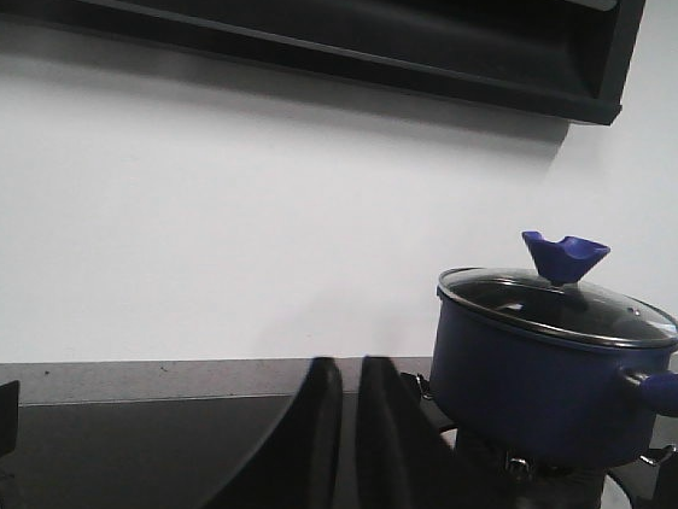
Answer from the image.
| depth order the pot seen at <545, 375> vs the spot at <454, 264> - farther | The spot at <454, 264> |
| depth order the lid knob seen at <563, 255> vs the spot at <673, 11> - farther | The spot at <673, 11> |
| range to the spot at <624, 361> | 35.5 cm |
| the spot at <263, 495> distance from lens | 6.9 cm |
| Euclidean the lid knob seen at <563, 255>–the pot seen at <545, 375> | 9.1 cm |
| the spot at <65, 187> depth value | 54.9 cm |
